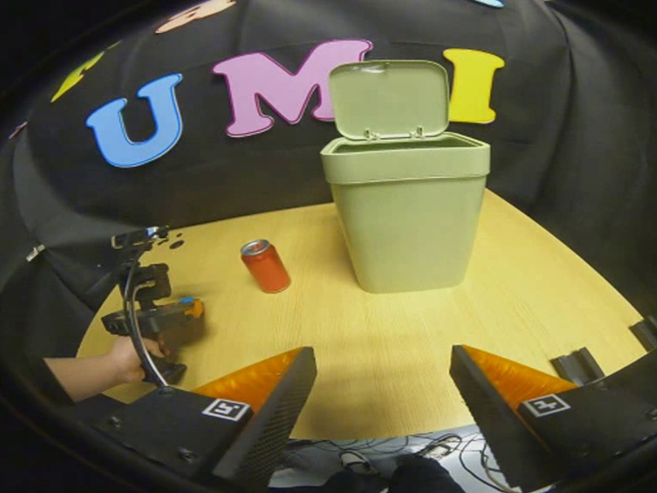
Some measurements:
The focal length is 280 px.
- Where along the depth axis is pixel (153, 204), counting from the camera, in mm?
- 732 millimetres or so.
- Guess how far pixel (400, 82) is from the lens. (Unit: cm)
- It's roughly 37.8 centimetres from the lens.
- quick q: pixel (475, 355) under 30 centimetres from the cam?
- Yes.
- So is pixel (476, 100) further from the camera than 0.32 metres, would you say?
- Yes.
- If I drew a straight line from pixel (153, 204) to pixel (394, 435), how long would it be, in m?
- Best guess: 0.907 metres.
